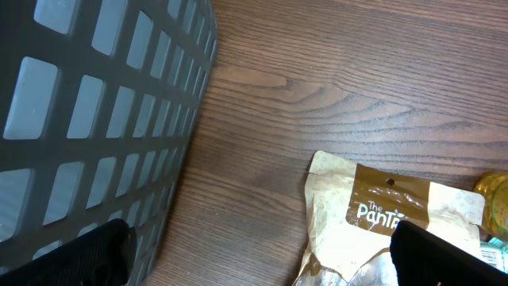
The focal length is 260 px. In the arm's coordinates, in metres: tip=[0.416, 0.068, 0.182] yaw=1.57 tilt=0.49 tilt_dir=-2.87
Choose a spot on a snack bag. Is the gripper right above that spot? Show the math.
Snack bag: pixel (360, 198)
Spot straight below the gripper: (278, 178)
Gap right in the picture ≈ 0.079 m
Gap up in the picture ≈ -0.013 m
Picture right, in the arm's axes = (cos(yaw), sin(yaw)) = (cos(1.57), sin(1.57)) = (0.001, 1.000)
Picture up, in the arm's axes = (-sin(yaw), cos(yaw)) = (-1.000, 0.001)
Move = gap right × picture right + gap up × picture up = 0.079 × (0.001, 1.000) + (-0.013) × (-1.000, 0.001) = (0.013, 0.079) m
Goal = tip + move = (0.416, 0.068) + (0.013, 0.079) = (0.429, 0.147) m
Distance to move = √(0.013² + 0.079²) = 0.080 m
Lined up (within 0.02 m)? 0.080 ≥ 0.02, so no
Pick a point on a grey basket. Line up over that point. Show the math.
Grey basket: pixel (108, 59)
Spot straight below the gripper: (278, 178)
Gap right in the picture ≈ -0.067 m
Gap up in the picture ≈ 0.071 m
Picture right, in the arm's axes = (cos(yaw), sin(yaw)) = (cos(1.57), sin(1.57)) = (0.001, 1.000)
Picture up, in the arm's axes = (-sin(yaw), cos(yaw)) = (-1.000, 0.001)
Move = gap right × picture right + gap up × picture up = -0.067 × (0.001, 1.000) + 0.071 × (-1.000, 0.001) = (-0.071, -0.067) m
Goal = tip + move = (0.416, 0.068) + (-0.071, -0.067) = (0.345, 0.001) m
Distance to move = √((-0.071)² + (-0.067)²) = 0.098 m
Lined up before the move (within 0.02 m)? 0.098 ≥ 0.02, so no
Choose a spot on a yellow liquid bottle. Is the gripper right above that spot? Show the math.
Yellow liquid bottle: pixel (490, 187)
Spot straight below the gripper: (278, 178)
Gap right in the picture ≈ 0.193 m
Gap up in the picture ≈ 0.000 m
Picture right, in the arm's axes = (cos(yaw), sin(yaw)) = (cos(1.57), sin(1.57)) = (0.001, 1.000)
Picture up, in the arm's axes = (-sin(yaw), cos(yaw)) = (-1.000, 0.001)
Move = gap right × picture right + gap up × picture up = 0.193 × (0.001, 1.000) + 0.000 × (-1.000, 0.001) = (0.000, 0.193) m
Goal = tip + move = (0.416, 0.068) + (0.000, 0.193) = (0.416, 0.261) m
Distance to move = √(0.000² + 0.193²) = 0.193 m
Lined up (within 0.02 m)? 0.193 ≥ 0.02, so no
